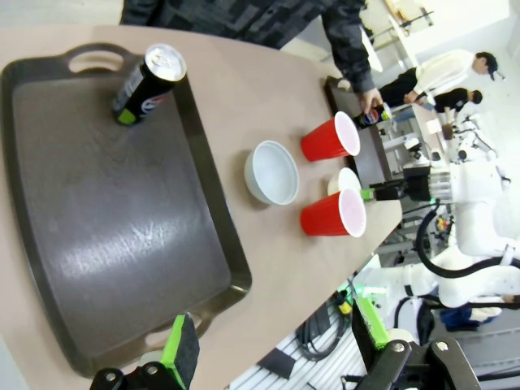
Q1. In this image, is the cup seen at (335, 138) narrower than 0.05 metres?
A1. No

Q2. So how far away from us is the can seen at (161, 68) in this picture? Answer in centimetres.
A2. 29.8 centimetres

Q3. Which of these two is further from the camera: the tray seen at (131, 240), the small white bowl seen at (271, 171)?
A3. The small white bowl

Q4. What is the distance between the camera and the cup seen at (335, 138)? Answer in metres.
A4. 0.566 metres

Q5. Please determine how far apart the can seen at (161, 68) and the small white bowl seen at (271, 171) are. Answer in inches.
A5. 12.1 inches

